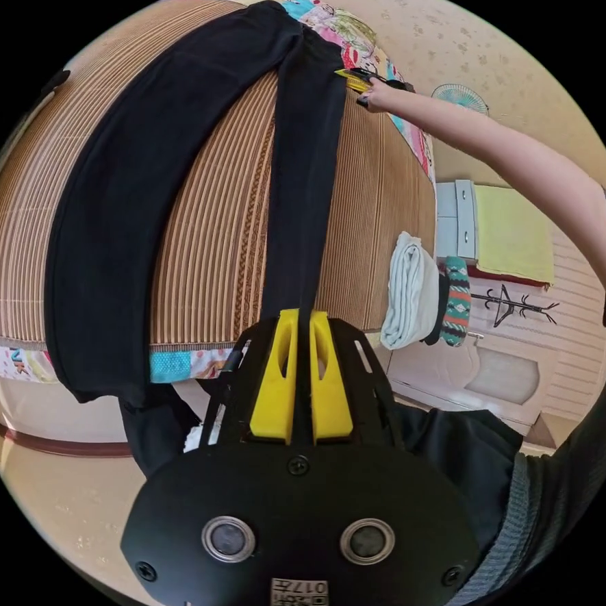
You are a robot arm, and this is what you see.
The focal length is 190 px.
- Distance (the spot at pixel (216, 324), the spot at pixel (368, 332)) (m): 0.399
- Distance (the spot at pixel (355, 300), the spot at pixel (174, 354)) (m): 0.369
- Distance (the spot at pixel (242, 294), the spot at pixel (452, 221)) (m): 1.973
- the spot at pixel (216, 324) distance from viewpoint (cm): 23.2
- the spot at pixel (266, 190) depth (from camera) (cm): 25.2
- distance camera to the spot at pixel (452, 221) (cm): 135.6
